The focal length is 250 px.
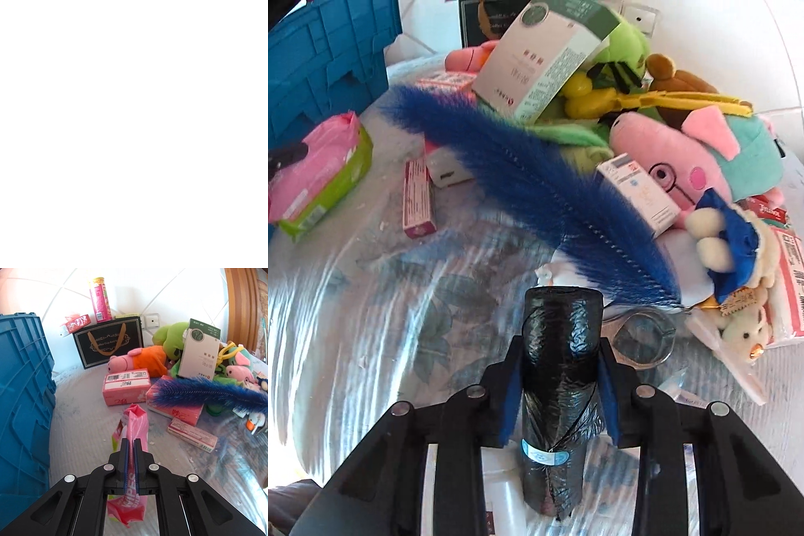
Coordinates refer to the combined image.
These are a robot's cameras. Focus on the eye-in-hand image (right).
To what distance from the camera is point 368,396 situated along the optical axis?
157 millimetres

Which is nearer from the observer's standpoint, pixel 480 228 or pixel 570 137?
pixel 570 137

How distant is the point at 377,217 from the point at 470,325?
0.163 meters

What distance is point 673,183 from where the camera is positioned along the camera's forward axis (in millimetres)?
168

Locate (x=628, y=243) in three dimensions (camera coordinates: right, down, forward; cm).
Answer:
(5.6, -1.5, 14.7)

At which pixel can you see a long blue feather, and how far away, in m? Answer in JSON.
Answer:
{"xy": [525, 181], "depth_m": 0.166}

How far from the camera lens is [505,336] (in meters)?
0.181

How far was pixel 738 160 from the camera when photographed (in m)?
0.149

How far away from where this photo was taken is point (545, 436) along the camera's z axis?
0.093 meters

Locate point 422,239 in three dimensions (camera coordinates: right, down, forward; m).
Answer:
(-0.104, -0.027, 0.217)

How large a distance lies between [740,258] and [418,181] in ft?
0.910

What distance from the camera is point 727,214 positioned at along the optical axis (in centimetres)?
12.1

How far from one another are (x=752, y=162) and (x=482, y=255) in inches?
9.94

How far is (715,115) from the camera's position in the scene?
5.85 inches

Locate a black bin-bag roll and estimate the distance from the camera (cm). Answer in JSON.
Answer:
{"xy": [561, 371], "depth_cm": 9.5}

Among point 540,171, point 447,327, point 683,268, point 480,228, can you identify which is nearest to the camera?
point 683,268

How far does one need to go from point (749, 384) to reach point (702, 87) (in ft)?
1.023

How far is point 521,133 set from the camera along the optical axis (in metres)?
0.167

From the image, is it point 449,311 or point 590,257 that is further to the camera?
point 449,311
